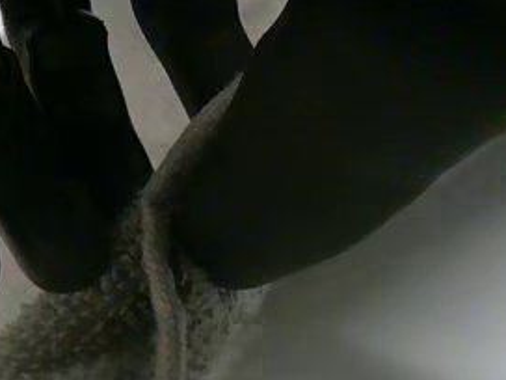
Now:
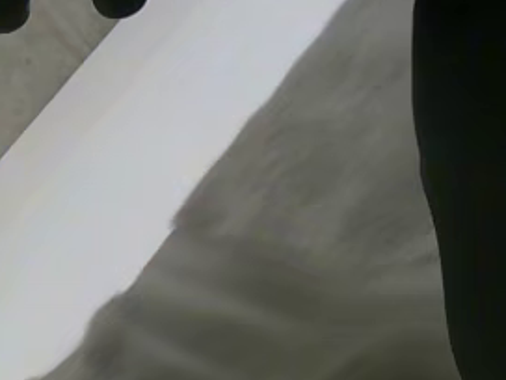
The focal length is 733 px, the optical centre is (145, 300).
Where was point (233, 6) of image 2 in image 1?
out of view
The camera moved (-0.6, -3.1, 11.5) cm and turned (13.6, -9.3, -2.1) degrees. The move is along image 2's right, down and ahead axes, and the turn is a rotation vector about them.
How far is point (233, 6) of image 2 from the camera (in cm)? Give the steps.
Same point in image 1: out of view, so can't triangulate
Estimated depth ≈ 47.9 cm
